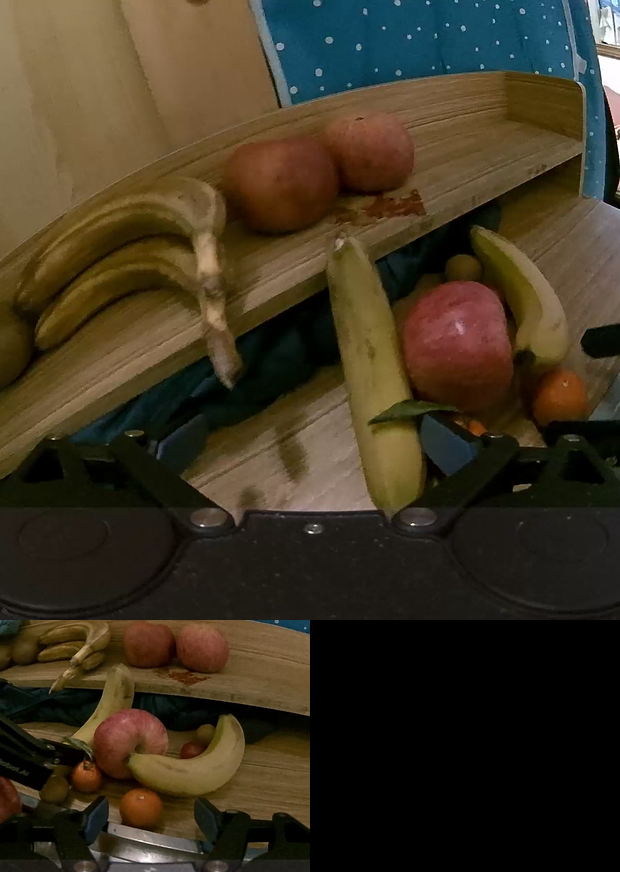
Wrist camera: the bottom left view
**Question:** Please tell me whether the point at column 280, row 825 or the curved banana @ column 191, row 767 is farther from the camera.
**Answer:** Looks like the curved banana @ column 191, row 767.

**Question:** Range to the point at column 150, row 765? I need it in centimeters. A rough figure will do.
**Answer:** 17 cm.

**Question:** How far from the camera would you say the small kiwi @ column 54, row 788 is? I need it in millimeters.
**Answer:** Estimated at 177 mm.

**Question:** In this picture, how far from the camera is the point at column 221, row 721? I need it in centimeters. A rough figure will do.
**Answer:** 22 cm, roughly.

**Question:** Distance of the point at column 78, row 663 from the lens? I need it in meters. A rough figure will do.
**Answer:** I'd estimate 0.24 m.

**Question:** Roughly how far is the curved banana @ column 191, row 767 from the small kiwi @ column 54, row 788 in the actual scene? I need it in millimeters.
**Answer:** Around 116 mm.

